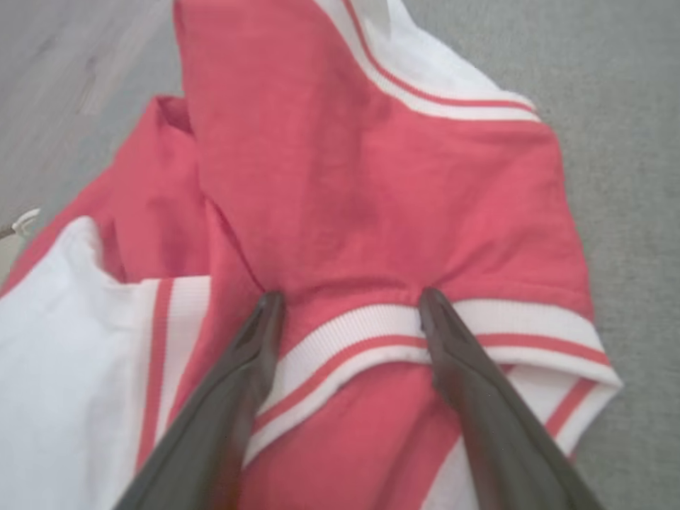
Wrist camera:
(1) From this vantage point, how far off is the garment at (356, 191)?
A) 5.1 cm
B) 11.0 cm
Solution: B) 11.0 cm
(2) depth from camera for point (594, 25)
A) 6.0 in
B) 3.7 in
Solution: A) 6.0 in
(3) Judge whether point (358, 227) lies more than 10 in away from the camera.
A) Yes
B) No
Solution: B) No
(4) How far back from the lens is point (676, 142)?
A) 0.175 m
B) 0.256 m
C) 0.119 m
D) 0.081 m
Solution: C) 0.119 m
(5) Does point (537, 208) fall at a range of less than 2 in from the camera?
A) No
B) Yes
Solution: A) No
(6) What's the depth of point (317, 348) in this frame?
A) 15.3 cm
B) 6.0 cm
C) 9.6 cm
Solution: C) 9.6 cm
